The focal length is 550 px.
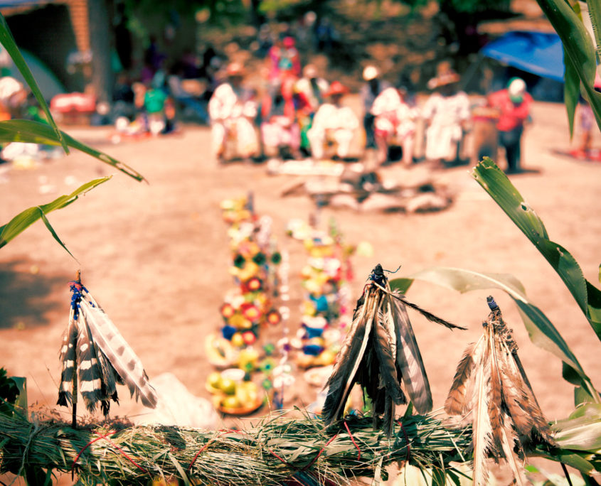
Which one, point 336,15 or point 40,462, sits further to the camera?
point 336,15

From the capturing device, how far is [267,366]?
161 inches

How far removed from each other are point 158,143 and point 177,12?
23.2 ft

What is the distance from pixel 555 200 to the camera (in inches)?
328

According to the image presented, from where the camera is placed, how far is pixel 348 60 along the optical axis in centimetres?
1959

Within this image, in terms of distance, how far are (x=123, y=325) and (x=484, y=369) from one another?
12.8 ft

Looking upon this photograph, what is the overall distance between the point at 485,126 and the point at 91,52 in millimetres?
9880

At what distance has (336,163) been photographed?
10.1 meters

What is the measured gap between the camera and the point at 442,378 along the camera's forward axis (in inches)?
166

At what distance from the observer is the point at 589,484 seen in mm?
1905

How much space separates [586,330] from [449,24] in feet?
58.3

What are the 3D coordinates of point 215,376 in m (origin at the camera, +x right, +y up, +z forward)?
(-0.62, -0.97, 4.01)

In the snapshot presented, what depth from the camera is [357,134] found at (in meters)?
13.4

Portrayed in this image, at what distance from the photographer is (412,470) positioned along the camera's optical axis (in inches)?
70.7

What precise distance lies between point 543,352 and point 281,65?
10.6 m

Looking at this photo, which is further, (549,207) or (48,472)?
(549,207)

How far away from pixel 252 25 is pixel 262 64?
3.43 meters

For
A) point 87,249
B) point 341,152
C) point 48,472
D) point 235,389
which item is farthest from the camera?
point 341,152

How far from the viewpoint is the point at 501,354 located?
1745mm

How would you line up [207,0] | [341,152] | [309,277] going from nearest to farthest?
[309,277] < [341,152] < [207,0]

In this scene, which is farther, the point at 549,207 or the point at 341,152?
the point at 341,152

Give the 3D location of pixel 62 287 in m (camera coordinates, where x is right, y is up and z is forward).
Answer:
(-2.44, -0.46, 5.65)

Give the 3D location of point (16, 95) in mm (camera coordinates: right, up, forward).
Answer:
(-5206, 2701, 10062)
